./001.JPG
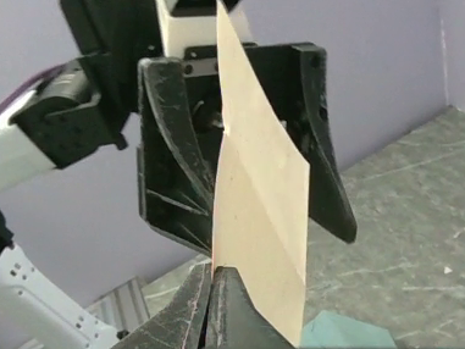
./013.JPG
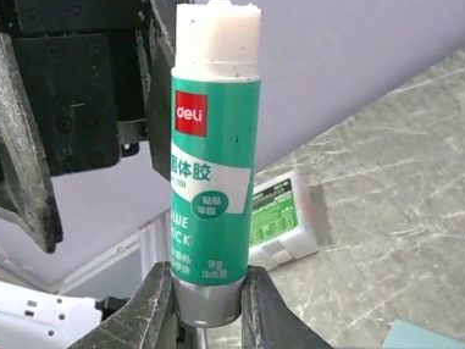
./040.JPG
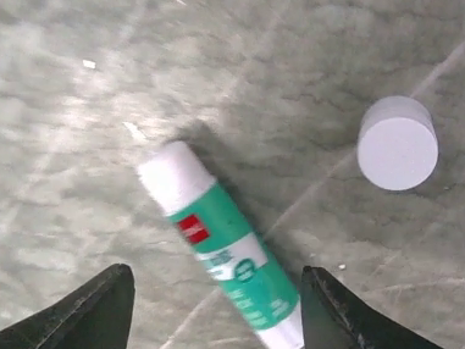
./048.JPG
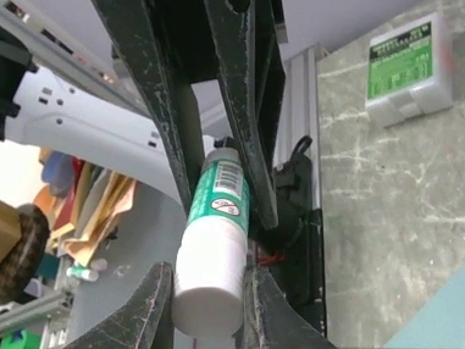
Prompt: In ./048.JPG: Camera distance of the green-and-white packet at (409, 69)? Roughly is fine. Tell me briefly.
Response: That's 57 cm.

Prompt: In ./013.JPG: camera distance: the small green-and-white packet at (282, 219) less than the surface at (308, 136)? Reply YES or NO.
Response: YES

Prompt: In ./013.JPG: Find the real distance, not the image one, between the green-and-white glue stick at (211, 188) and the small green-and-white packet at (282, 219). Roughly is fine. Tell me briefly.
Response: roughly 51 cm

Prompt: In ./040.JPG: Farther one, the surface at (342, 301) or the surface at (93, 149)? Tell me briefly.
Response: The surface at (93, 149) is more distant.

